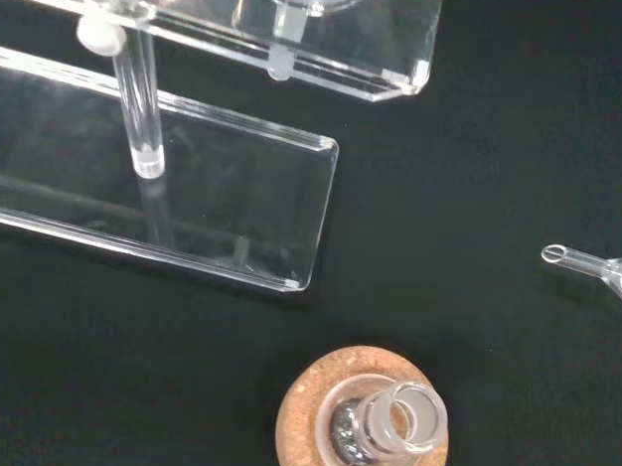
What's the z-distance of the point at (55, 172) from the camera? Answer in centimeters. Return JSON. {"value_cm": 32.1}
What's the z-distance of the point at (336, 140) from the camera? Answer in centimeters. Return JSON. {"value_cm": 36.3}
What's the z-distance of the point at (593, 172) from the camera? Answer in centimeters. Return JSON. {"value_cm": 38.8}
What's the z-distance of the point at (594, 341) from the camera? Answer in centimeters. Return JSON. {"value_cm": 34.5}
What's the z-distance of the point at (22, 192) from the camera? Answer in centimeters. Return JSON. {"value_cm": 31.5}
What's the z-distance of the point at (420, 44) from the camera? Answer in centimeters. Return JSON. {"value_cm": 17.2}
